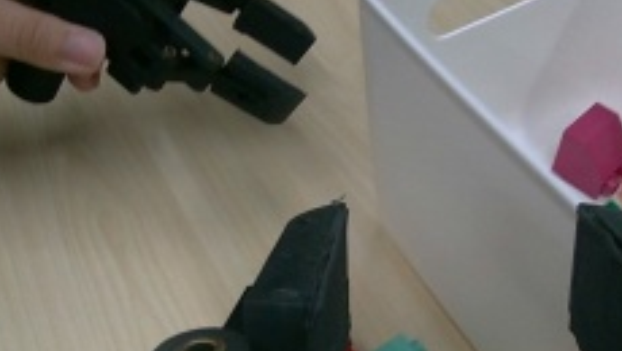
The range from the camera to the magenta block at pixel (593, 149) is 27.3 centimetres.
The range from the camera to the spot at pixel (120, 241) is 31.5 centimetres.
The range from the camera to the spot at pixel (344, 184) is 32.2 centimetres.
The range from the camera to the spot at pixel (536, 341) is 18.0 centimetres.
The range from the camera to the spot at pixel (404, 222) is 25.1 centimetres.
